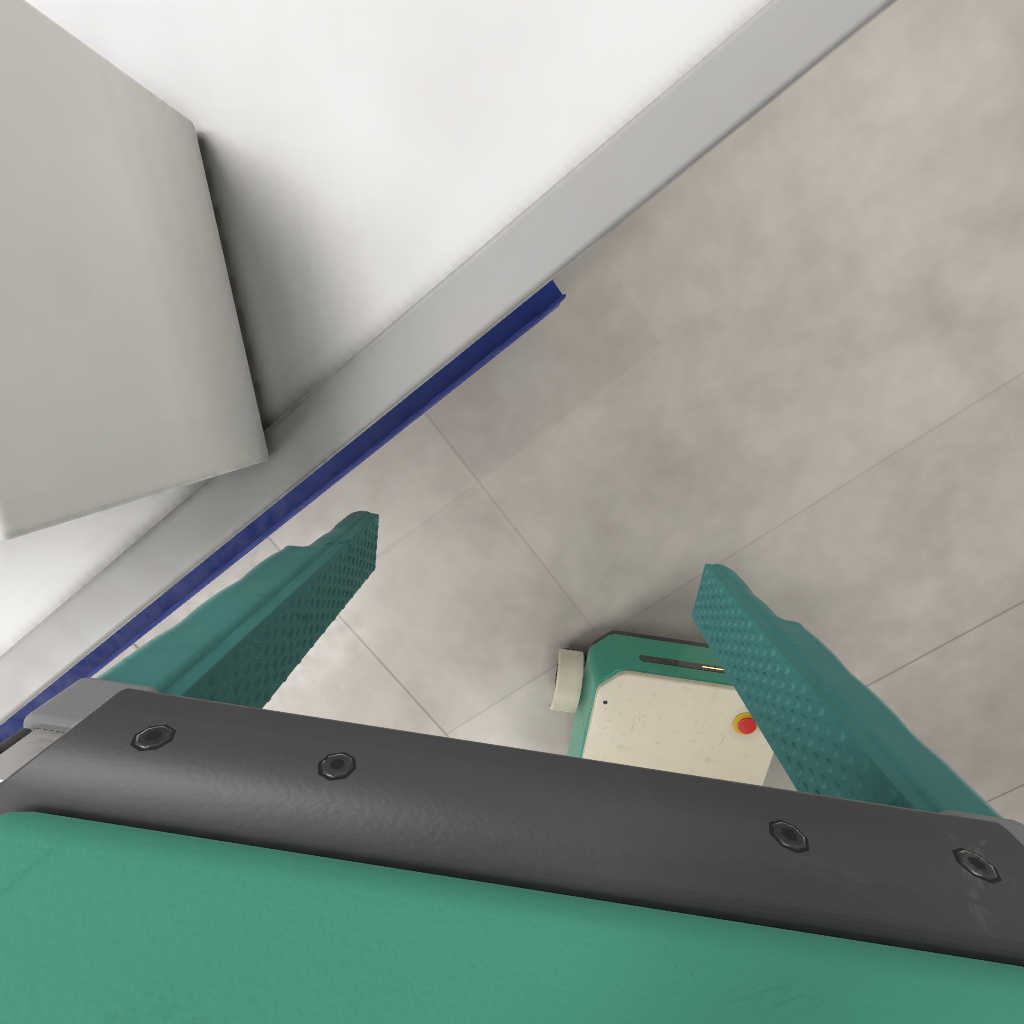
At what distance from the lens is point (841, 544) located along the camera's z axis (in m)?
1.09

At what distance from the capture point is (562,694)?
106.1cm

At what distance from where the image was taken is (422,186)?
155 millimetres

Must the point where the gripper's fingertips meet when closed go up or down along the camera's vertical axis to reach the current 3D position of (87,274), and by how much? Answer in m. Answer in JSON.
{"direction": "up", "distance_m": 0.072}

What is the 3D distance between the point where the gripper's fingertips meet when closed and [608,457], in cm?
88.0

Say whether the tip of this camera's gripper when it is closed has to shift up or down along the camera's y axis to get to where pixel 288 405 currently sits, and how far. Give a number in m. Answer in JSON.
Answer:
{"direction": "up", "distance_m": 0.057}

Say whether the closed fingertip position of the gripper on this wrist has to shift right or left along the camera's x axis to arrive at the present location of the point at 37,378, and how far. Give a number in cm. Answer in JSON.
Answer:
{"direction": "left", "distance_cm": 9.8}

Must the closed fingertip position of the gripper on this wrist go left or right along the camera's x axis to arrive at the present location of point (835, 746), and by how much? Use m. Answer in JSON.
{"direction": "right", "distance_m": 0.060}

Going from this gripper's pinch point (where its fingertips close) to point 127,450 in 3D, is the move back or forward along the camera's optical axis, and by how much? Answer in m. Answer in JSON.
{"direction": "back", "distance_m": 0.091}

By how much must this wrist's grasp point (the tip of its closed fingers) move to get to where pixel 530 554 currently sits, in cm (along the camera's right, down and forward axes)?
(3.0, 7.0, 91.4)

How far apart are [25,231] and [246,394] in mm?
69

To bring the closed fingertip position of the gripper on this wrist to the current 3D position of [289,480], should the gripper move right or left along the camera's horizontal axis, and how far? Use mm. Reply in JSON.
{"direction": "left", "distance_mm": 86}

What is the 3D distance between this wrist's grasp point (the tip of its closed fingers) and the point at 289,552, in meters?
0.09

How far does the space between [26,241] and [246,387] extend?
6.9cm

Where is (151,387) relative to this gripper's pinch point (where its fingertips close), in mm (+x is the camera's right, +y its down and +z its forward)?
(-97, -51, -83)

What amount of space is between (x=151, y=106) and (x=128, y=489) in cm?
10.1

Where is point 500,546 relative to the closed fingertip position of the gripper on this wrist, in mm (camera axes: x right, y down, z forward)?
(-35, 53, 912)

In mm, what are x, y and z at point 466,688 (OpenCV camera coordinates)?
(-107, 416, 1219)

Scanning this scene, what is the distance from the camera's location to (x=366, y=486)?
3.592 ft

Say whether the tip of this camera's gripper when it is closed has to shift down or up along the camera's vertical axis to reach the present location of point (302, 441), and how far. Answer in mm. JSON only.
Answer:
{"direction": "up", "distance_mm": 45}
